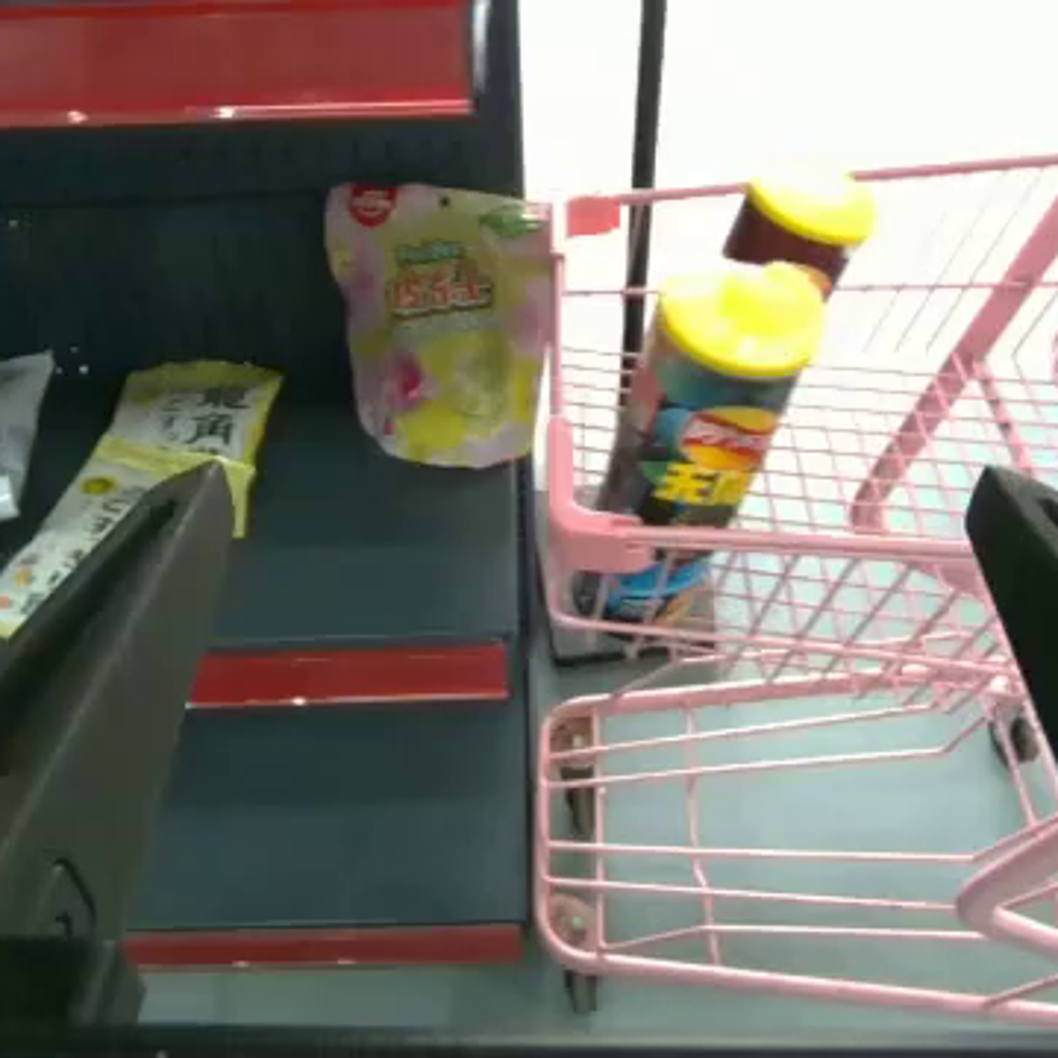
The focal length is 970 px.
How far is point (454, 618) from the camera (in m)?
0.656
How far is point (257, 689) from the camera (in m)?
0.659
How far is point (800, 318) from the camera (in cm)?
38.5
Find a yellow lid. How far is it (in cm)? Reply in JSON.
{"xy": [745, 312], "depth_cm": 38.6}
